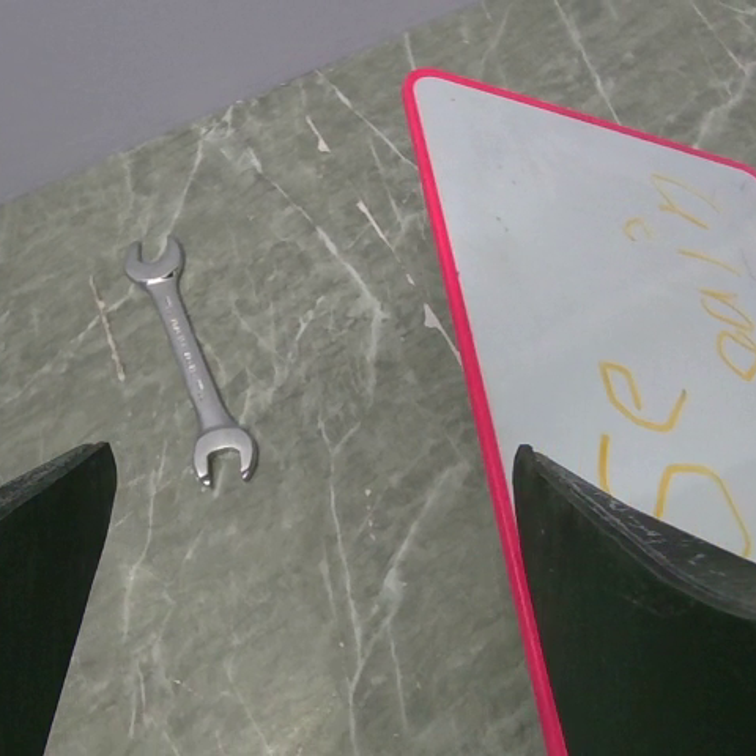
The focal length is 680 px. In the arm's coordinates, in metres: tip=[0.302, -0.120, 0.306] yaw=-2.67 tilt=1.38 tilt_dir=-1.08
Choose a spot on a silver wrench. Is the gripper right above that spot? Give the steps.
Silver wrench: at (222, 437)
Going straight down, the gripper lands at: (383, 644)
Offset right in the picture ≈ -0.107 m
Offset up in the picture ≈ 0.133 m
Picture right, in the arm's axes = (cos(yaw), sin(yaw)) = (cos(-2.67), sin(-2.67)) = (-0.891, -0.454)
Picture up, in the arm's axes = (-sin(yaw), cos(yaw)) = (0.454, -0.891)
Move = offset right · picture right + offset up · picture up = -0.107 · (-0.891, -0.454) + 0.133 · (0.454, -0.891) = (0.156, -0.070) m
Goal = tip + move = (0.302, -0.120) + (0.156, -0.070) = (0.458, -0.190) m
Length of the move = √(0.156² + (-0.070)²) = 0.171 m
Lined up (within 0.02 m)? 0.171 ≥ 0.02, so no
